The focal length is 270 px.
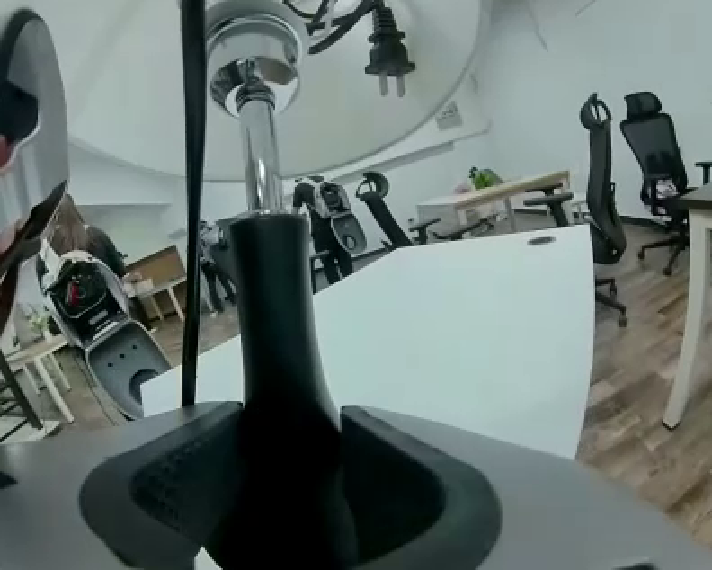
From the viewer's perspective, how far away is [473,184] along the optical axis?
96.40 inches

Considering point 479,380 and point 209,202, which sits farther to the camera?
point 209,202

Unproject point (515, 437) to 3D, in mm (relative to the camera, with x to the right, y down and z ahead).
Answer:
(133, 121, 200)

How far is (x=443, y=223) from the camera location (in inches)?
80.83

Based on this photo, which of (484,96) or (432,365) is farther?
(484,96)

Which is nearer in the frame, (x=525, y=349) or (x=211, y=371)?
(x=525, y=349)

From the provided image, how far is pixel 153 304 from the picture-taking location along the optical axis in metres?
4.359

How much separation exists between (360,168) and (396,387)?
4596 millimetres

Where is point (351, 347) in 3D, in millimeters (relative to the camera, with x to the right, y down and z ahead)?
(-5, 97, 420)

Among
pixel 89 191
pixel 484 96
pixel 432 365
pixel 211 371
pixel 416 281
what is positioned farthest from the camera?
pixel 484 96

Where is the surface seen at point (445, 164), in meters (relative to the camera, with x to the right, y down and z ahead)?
(1.567, -2.006, 4.441)

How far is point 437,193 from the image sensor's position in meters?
4.555

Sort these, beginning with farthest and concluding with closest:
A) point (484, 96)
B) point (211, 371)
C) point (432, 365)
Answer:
point (484, 96), point (211, 371), point (432, 365)

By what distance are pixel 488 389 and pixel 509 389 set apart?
0.021m

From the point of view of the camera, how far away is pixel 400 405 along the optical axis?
27.6 centimetres

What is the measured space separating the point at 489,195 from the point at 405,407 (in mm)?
2036

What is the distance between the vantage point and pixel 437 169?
14.630 feet

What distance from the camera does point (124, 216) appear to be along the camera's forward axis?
3737 millimetres

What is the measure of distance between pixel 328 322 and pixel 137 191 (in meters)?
4.648

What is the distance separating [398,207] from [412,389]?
15.087ft

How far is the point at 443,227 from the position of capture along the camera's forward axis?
207.1cm

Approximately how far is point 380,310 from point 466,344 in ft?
0.688

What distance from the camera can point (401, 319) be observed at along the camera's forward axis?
468 mm
